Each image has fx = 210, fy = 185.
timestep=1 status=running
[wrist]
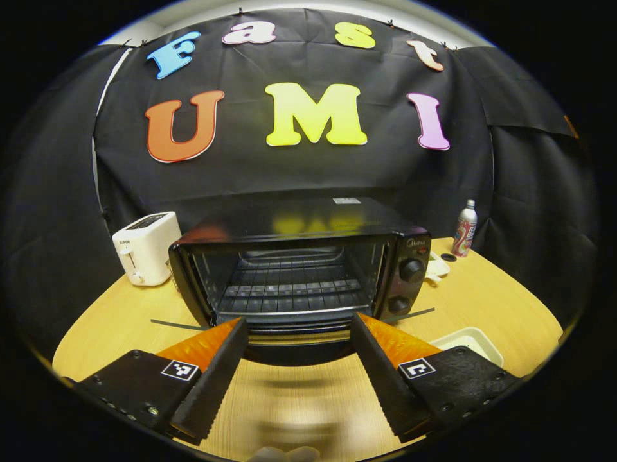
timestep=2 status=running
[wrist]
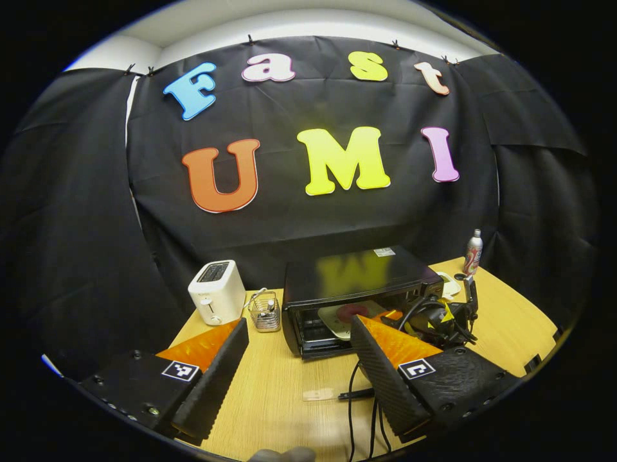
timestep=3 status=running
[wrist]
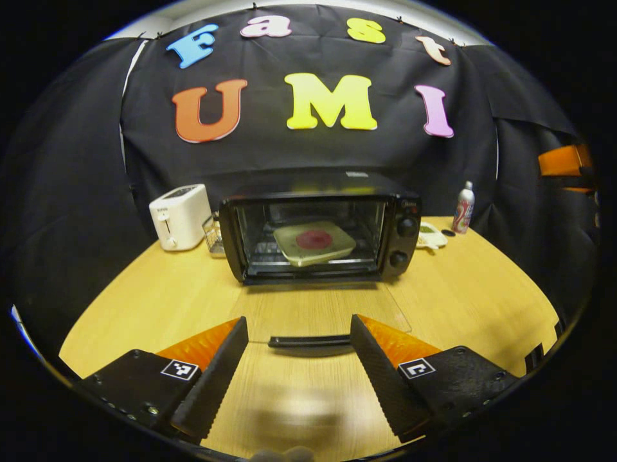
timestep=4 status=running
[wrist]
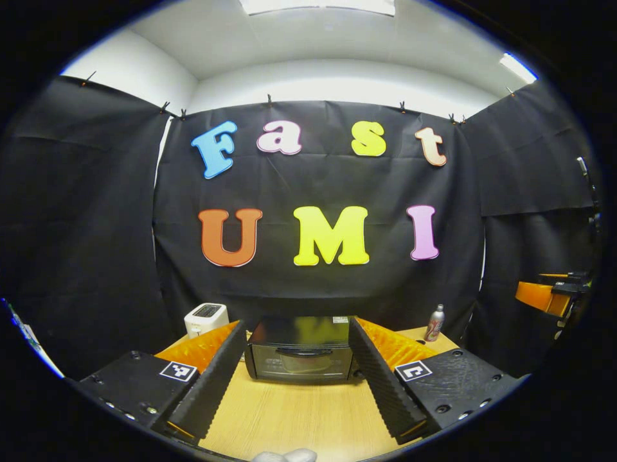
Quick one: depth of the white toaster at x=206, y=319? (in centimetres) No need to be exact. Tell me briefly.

That's 57 cm.

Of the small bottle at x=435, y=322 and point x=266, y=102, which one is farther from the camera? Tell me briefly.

Point x=266, y=102, I'd say.

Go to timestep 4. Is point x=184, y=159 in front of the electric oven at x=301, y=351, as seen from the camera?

No

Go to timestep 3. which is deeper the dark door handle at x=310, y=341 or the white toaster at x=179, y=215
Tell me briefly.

The white toaster, by depth.

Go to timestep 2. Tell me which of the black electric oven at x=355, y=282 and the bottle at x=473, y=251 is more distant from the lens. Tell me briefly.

It's the bottle.

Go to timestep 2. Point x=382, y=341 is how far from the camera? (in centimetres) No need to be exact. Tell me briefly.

It's roughly 10 cm from the lens.

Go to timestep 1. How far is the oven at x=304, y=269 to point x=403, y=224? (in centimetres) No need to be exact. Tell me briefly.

Looks like 21 cm.

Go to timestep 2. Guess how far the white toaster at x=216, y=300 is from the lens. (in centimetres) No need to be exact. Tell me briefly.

Depth: 46 cm.

